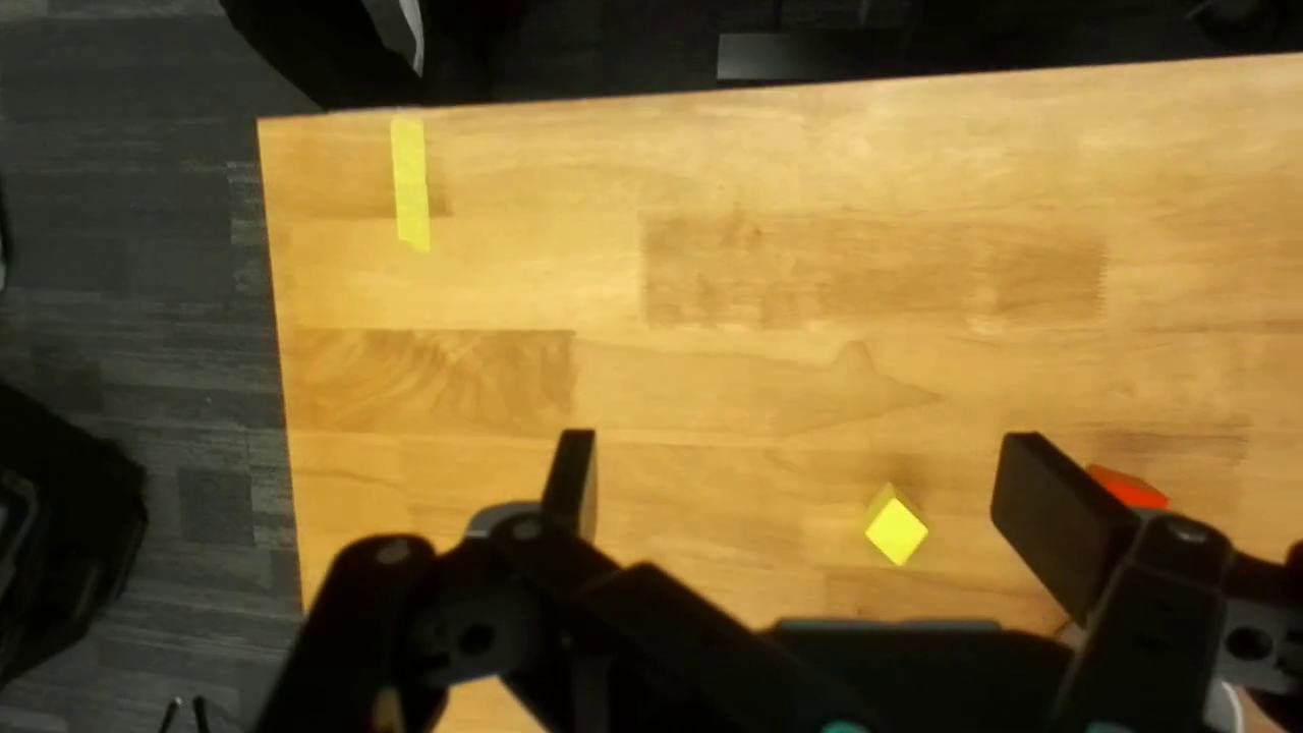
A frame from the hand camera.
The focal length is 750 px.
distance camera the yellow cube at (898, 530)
About 43.8 centimeters.
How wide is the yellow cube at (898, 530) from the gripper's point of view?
About 3.6 centimeters.
